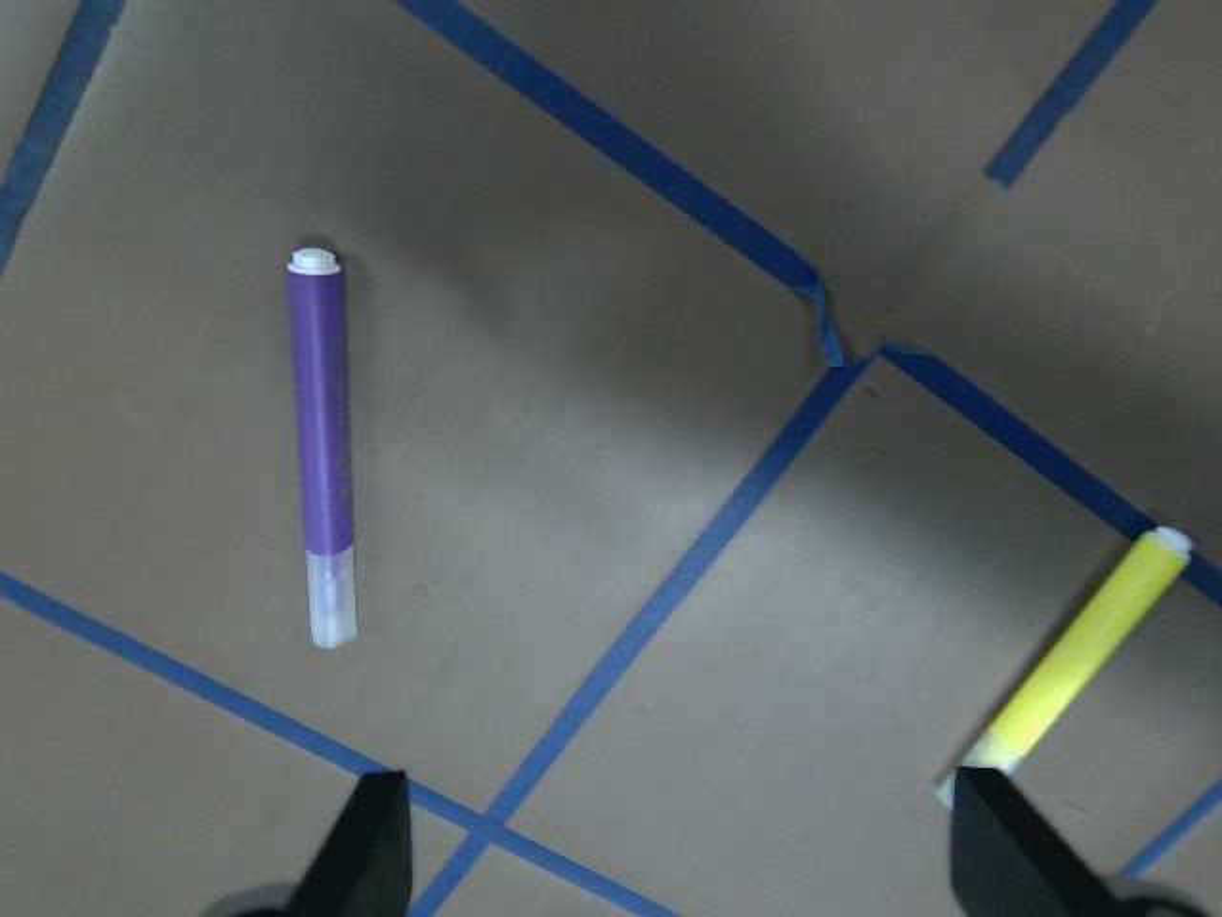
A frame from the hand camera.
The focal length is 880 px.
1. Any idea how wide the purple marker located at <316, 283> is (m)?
0.016 m wide.
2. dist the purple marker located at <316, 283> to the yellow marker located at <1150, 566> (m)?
Around 0.293 m, point to point.
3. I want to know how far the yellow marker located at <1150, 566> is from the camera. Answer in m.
Estimated at 0.307 m.
